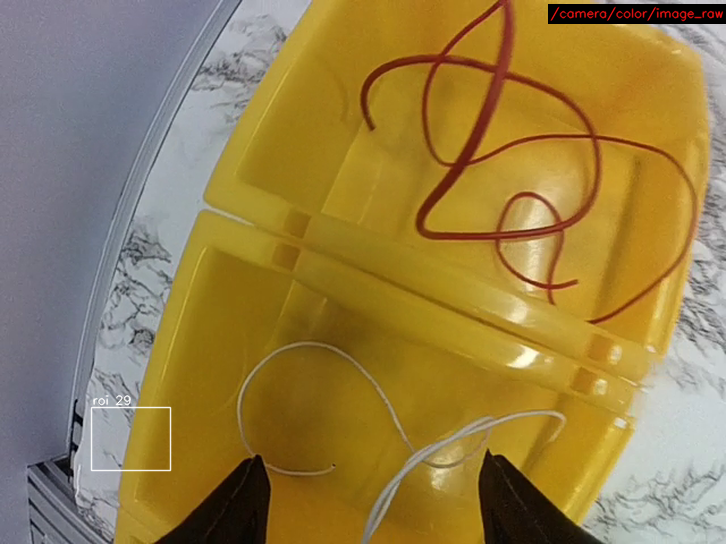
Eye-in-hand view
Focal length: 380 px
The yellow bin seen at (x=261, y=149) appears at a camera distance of 11.5 cm.
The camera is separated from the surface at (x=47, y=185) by 19.4 cm.
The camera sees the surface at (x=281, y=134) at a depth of 12.2 cm.
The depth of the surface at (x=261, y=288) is 15.2 cm.
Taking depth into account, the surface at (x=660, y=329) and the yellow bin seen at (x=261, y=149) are 15.8 cm apart.
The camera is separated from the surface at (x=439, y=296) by 9.8 cm.
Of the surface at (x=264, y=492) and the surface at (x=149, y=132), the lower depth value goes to the surface at (x=264, y=492).
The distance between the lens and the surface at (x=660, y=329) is 11.7 cm.
